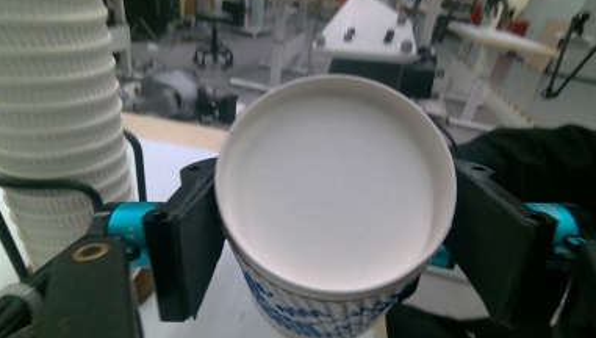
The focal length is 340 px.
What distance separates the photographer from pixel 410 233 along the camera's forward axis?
77 mm

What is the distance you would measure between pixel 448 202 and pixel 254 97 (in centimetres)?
262.2

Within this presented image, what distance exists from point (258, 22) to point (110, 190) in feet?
14.63

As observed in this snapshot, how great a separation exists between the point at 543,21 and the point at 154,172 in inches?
183.82

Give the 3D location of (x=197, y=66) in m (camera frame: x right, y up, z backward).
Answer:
(-0.892, 0.915, -3.059)

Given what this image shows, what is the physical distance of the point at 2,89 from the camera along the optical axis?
17.9 centimetres

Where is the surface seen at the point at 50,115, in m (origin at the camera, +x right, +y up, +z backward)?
(-0.138, 0.030, -0.191)

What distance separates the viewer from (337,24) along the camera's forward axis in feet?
0.62

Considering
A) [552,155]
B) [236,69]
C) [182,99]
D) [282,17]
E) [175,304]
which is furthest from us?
[236,69]

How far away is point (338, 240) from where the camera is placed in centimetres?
7.7

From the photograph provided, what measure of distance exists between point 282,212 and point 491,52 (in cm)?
298.3

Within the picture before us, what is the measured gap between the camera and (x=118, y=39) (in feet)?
7.65

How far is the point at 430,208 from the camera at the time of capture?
79 millimetres

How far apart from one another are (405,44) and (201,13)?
3.28 m

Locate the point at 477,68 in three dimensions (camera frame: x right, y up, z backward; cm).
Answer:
(138.5, 77.6, -259.8)

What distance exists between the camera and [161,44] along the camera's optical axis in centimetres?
347.2

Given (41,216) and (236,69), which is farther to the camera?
(236,69)

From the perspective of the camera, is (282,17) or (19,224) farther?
(282,17)

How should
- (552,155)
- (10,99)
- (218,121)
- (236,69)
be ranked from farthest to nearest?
1. (236,69)
2. (218,121)
3. (552,155)
4. (10,99)

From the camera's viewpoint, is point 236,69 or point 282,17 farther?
point 236,69

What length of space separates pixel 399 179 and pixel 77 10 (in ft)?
0.64

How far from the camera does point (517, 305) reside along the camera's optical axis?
70 millimetres

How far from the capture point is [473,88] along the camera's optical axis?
8.651ft
